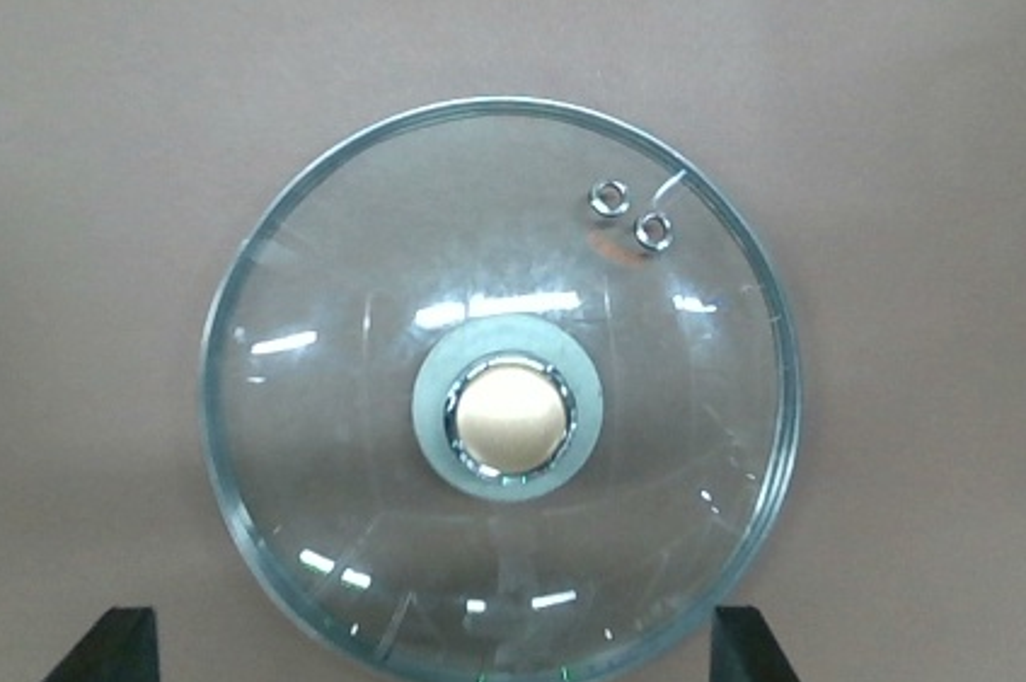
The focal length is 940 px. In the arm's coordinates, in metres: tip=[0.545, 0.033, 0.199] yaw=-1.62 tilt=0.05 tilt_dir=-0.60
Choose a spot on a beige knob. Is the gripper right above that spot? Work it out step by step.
Beige knob: at (514, 414)
Going straight down, the gripper lands at: (455, 429)
Offset right in the image: about 0.021 m
Offset up in the image: about 0.005 m
Image right, in the arm's axes = (cos(yaw), sin(yaw)) = (cos(-1.62), sin(-1.62)) = (-0.049, -0.999)
Image up, in the arm's axes = (-sin(yaw), cos(yaw)) = (0.999, -0.049)
Move = offset right * image right + offset up * image up = 0.021 * (-0.049, -0.999) + 0.005 * (0.999, -0.049) = (0.004, -0.021) m
Target = tip + move = (0.545, 0.033) + (0.004, -0.021) = (0.549, 0.012) m
Length of the move = sqrt(0.004^2 + (-0.021)^2) = 0.021 m
Lined up (within 0.02 m)? 0.021 >= 0.02, so no
